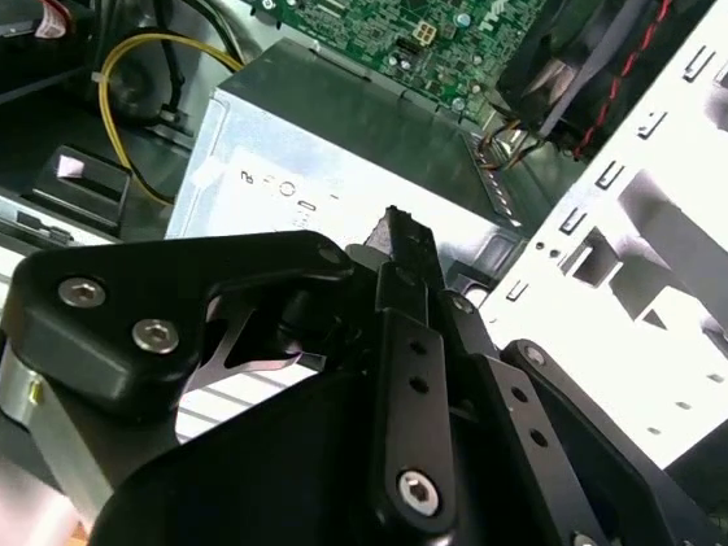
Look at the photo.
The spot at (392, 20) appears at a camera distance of 307 millimetres.
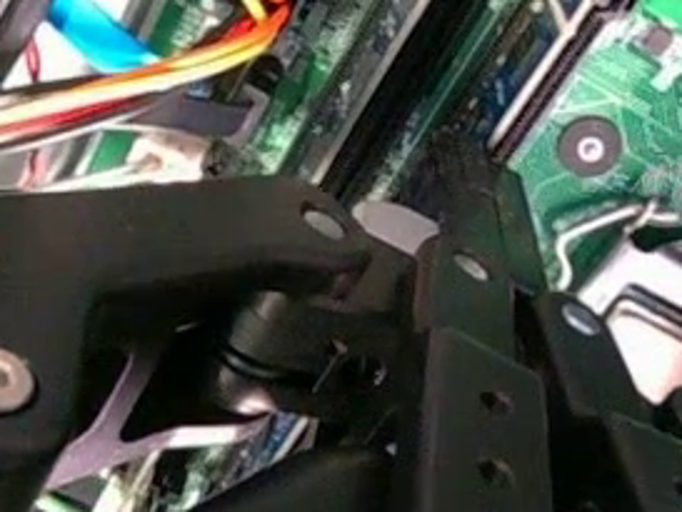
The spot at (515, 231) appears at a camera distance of 148 millimetres.
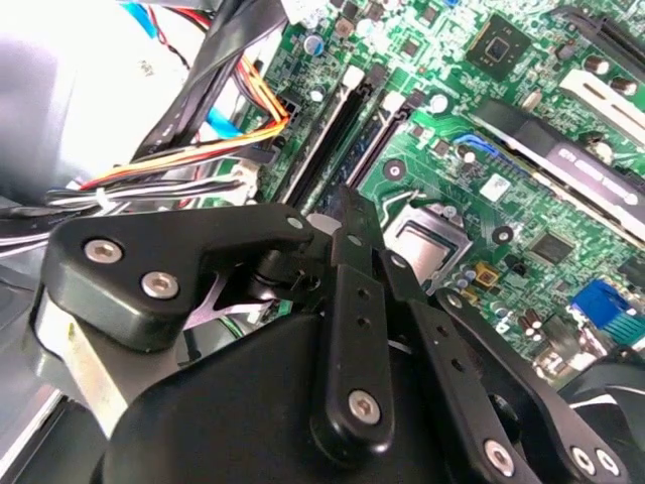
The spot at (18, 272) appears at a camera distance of 193 millimetres.
